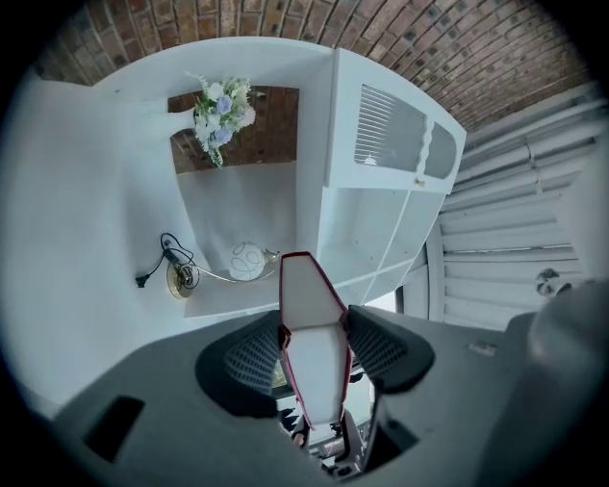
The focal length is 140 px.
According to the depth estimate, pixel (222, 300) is 50cm from the camera.
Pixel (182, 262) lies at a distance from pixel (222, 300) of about 21cm.
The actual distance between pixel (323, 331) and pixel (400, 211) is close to 53cm.
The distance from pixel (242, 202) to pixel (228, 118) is 65cm.
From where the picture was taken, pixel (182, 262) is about 45cm away.
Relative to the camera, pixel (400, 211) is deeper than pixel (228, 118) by 18cm.
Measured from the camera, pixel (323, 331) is 9cm away.
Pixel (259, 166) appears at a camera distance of 93cm.
